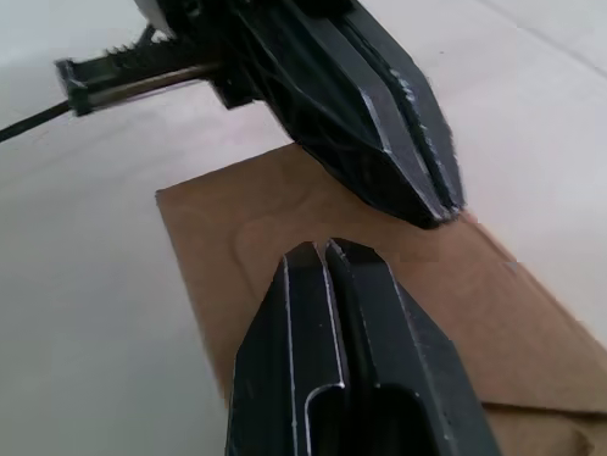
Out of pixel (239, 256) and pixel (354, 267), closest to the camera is pixel (354, 267).
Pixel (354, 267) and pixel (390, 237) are 21 millimetres apart.
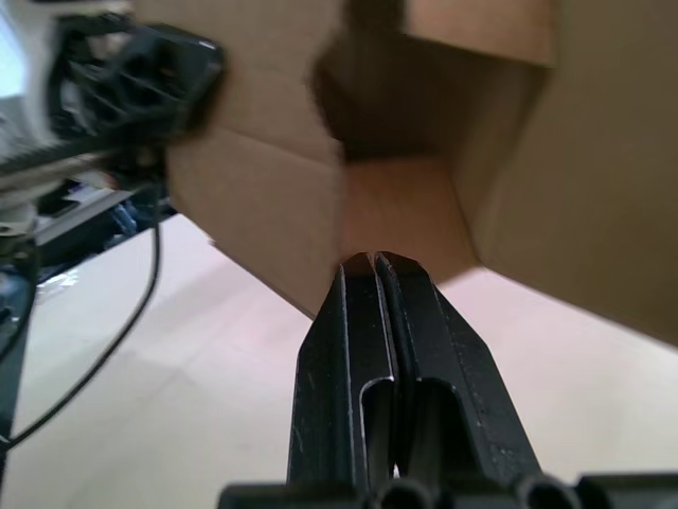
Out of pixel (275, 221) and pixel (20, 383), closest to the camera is pixel (275, 221).
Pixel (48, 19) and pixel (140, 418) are 247 millimetres apart.
